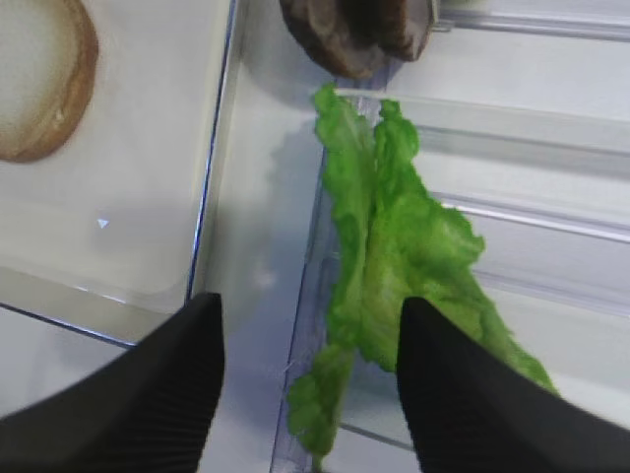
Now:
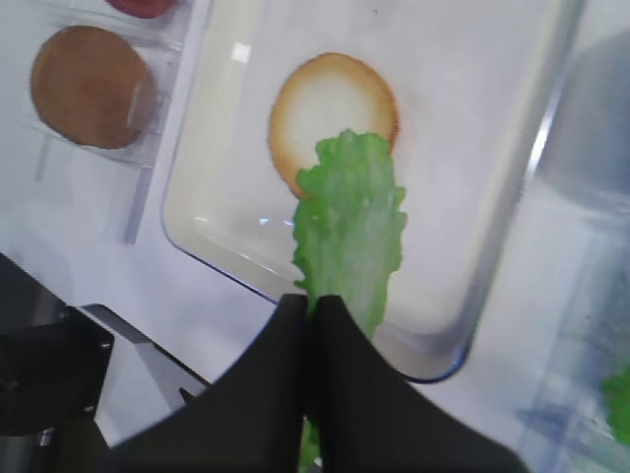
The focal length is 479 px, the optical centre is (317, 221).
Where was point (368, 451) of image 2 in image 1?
on the gripper
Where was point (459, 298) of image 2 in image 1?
[197, 244]
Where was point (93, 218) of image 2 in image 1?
out of view
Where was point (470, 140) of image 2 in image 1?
[176, 55]
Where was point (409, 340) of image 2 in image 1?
[155, 307]
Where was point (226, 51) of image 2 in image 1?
out of view
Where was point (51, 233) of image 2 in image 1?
out of view
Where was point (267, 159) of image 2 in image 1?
out of view
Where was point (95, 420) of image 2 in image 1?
out of view
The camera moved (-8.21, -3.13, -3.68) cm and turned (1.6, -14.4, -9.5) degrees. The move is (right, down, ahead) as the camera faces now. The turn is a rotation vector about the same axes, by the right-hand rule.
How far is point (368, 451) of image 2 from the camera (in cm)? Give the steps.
Same point in image 1: it moves with the camera, so can't triangulate
Estimated depth ~ 5.6 cm
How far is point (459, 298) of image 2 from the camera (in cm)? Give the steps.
Same point in image 1: (197, 244)
Lens distortion: small
With the camera's turn undone = (197, 244) rotated by (-1.6, 14.4, 9.5) degrees = (316, 247)
Disparity in x = 316 - 459 = -143 px
Pixels from centre = 316 - 317 = -1 px
Depth = (focal length * move right - pixels from centre * move ahead) / disparity = (479 * (-8.21) - (-1) * (-3.68)) / (-143) = (-3932.59 - 3.68) / (-143) = -3936.27 / (-143) = 27.5 cm
